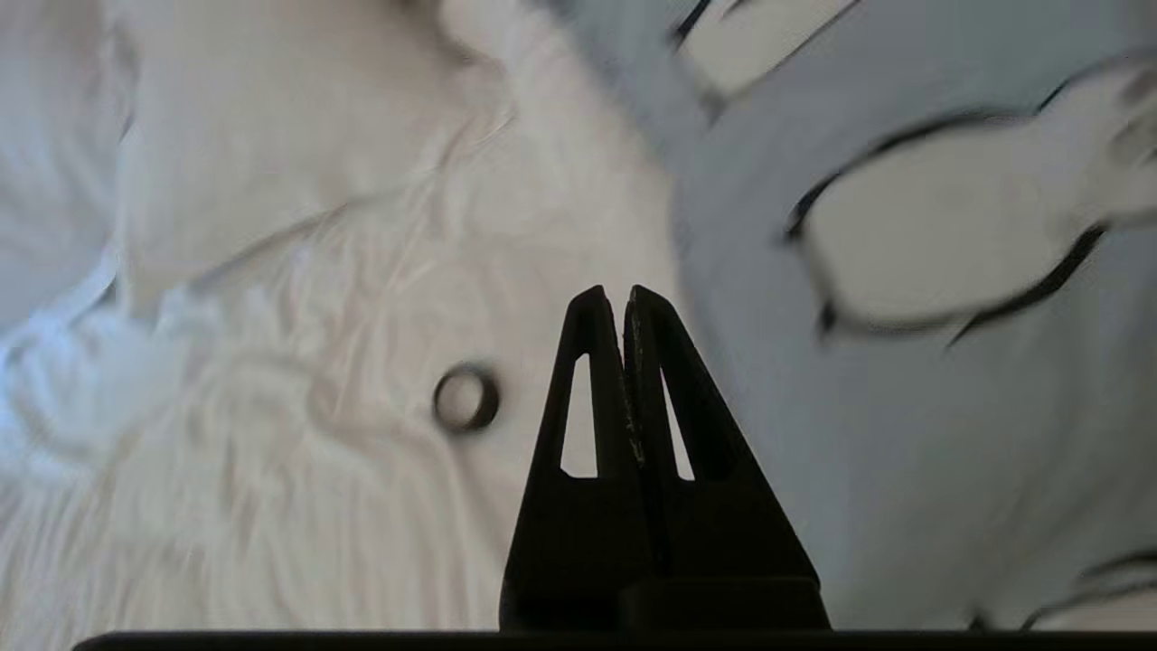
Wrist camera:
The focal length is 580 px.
Give me the width of the black tape roll, please. Answer: 5.8 cm.
How far is the black tape roll from where the picture was taken? Answer: 47.1 cm.
